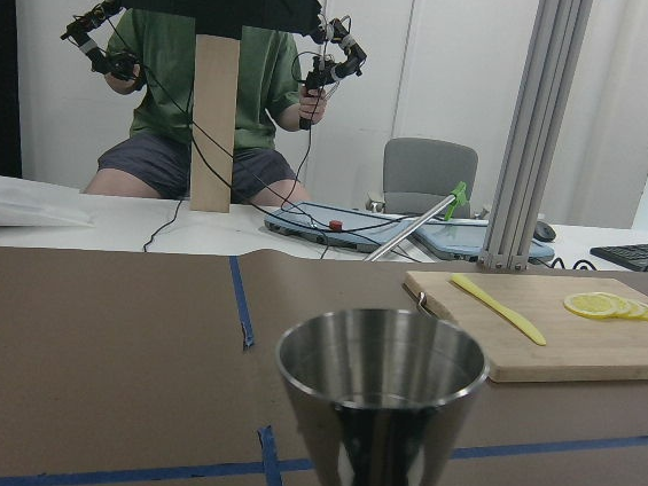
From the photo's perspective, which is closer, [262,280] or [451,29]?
[262,280]

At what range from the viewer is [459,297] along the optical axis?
0.616 metres

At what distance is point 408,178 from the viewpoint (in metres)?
2.444

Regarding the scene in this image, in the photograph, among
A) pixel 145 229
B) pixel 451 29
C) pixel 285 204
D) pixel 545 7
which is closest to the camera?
pixel 545 7

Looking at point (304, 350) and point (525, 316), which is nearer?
point (304, 350)

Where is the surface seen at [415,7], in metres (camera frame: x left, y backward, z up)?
(-0.437, -2.561, 1.122)

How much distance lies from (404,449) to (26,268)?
0.563 metres

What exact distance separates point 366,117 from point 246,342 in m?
2.315

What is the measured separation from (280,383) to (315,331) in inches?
10.04

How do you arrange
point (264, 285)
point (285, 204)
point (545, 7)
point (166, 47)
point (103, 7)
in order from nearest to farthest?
point (264, 285) < point (545, 7) < point (103, 7) < point (285, 204) < point (166, 47)

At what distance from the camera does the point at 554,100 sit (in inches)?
28.04

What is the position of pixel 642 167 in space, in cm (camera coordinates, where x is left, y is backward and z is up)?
(-143.0, -236.7, 33.7)

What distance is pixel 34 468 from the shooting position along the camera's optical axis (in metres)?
0.317

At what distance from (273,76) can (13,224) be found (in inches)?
37.02

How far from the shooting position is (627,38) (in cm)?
243.6

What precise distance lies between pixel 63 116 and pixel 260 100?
1.126 m

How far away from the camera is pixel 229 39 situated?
3.899ft

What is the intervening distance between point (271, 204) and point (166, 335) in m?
1.024

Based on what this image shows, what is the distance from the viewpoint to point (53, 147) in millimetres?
2341

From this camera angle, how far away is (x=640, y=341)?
1.841 feet

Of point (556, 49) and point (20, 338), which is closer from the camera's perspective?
point (20, 338)

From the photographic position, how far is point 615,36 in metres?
2.494

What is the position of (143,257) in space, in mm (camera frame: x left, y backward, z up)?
(224, -668, -18)
